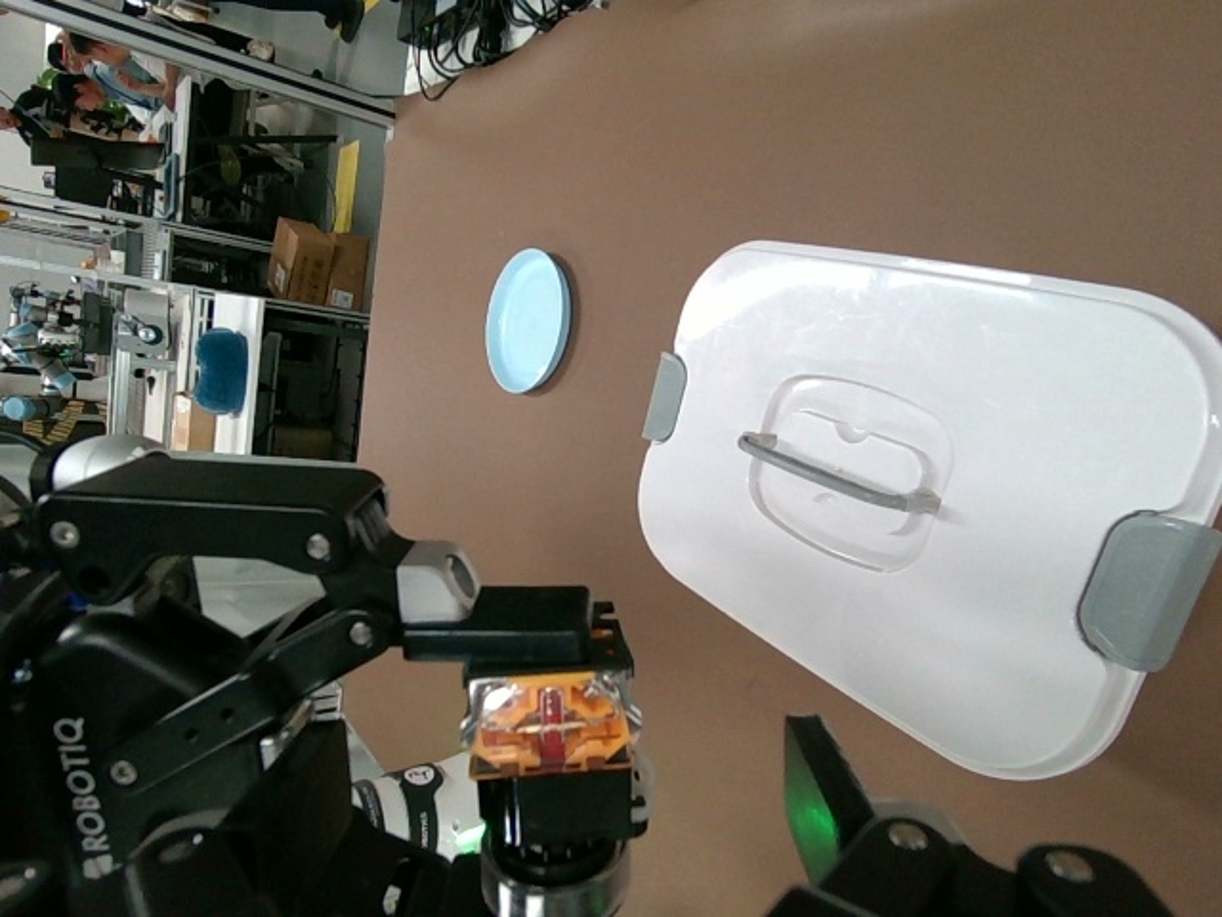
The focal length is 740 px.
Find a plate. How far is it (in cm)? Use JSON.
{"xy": [527, 310], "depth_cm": 97.0}
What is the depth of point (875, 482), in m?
0.408
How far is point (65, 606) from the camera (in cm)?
14.0
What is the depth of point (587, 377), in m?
0.882
